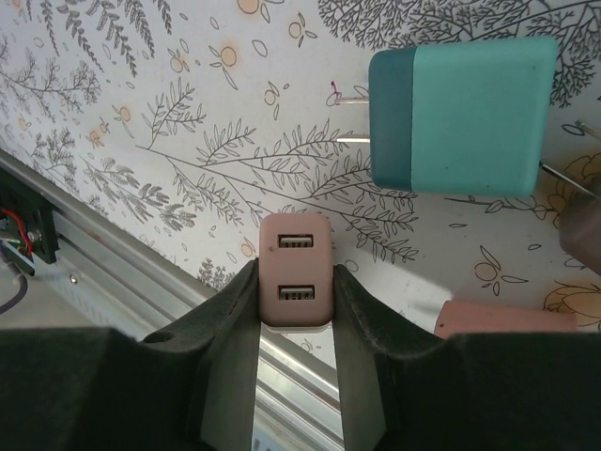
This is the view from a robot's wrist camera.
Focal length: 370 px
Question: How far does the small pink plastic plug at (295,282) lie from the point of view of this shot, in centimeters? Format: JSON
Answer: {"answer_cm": 12.9}

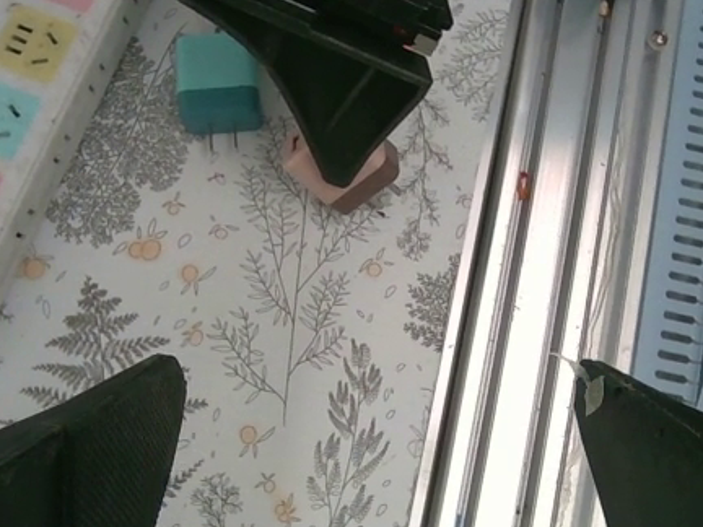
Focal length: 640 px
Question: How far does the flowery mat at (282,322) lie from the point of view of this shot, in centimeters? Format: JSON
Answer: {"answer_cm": 33.4}

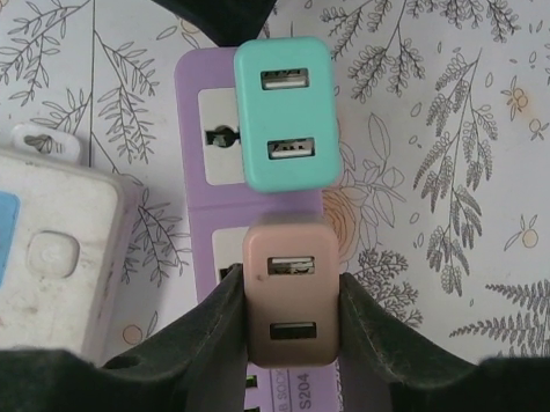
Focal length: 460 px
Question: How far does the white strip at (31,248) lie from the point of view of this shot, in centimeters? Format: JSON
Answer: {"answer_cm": 16.0}

